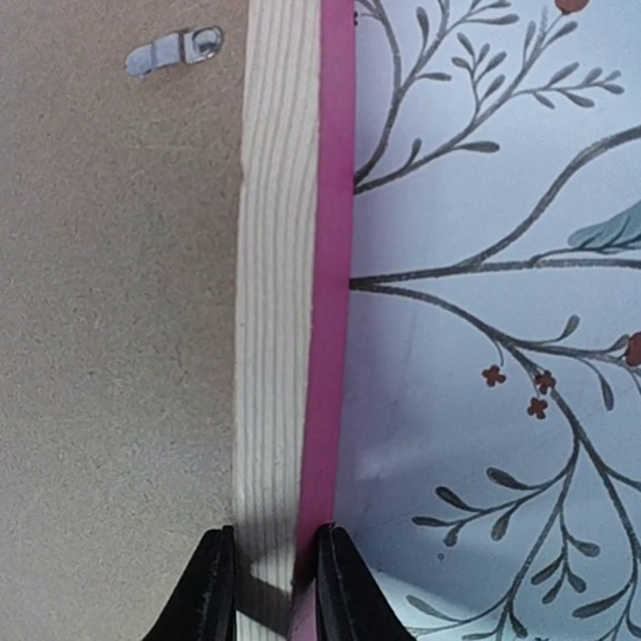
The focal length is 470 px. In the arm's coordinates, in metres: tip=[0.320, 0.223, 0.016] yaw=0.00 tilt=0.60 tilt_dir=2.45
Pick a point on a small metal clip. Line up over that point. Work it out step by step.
Small metal clip: pixel (190, 47)
Going straight down, the gripper lands at: (276, 549)
Offset right in the image ≈ -0.020 m
Offset up in the image ≈ 0.112 m
Image right, in the arm's axes = (cos(yaw), sin(yaw)) = (cos(0.00), sin(0.00)) = (1.000, 0.000)
Image up, in the arm's axes = (-sin(yaw), cos(yaw)) = (0.000, 1.000)
Move = offset right × image right + offset up × image up = -0.020 × (1.000, 0.000) + 0.112 × (0.000, 1.000) = (-0.020, 0.112) m
Goal = tip + move = (0.320, 0.223) + (-0.020, 0.112) = (0.300, 0.335) m
Length of the move = √((-0.020)² + 0.112²) = 0.114 m
Already lined up (within 0.02 m)? 0.114 ≥ 0.02, so no
